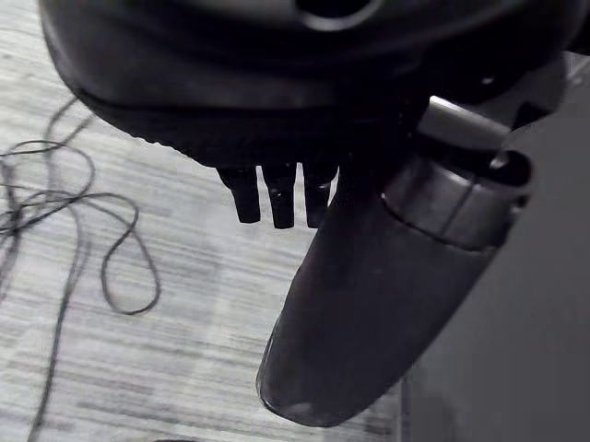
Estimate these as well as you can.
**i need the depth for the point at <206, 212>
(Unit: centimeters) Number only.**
69.7

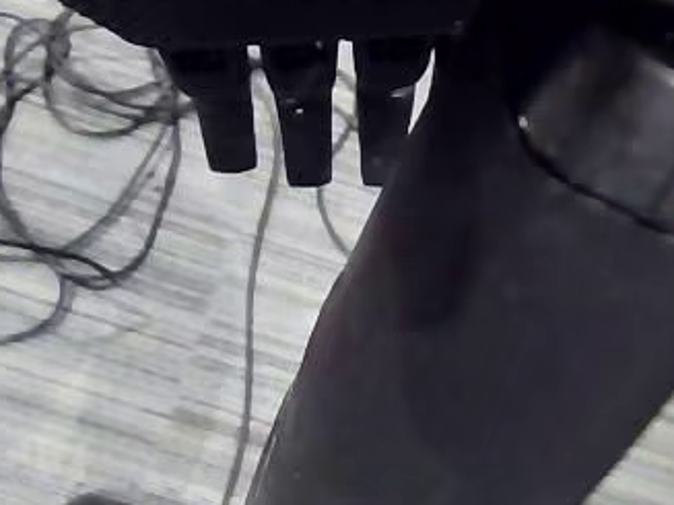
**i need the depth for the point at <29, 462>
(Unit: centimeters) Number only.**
60.4

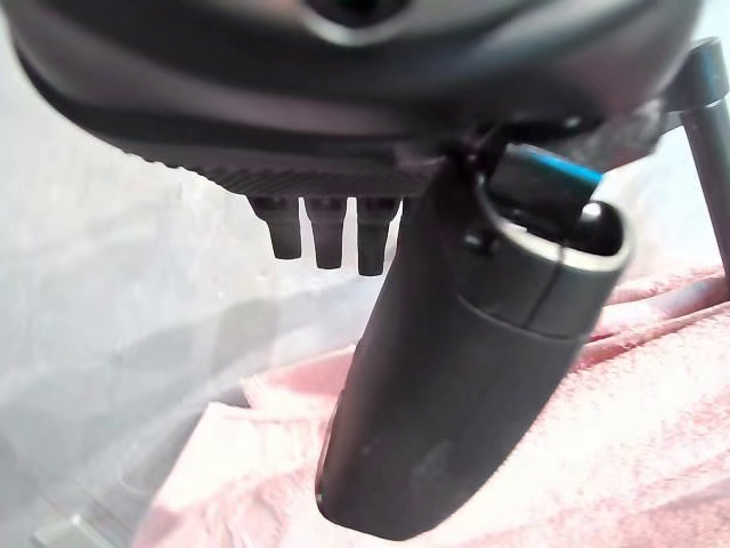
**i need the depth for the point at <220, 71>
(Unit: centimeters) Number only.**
4.2

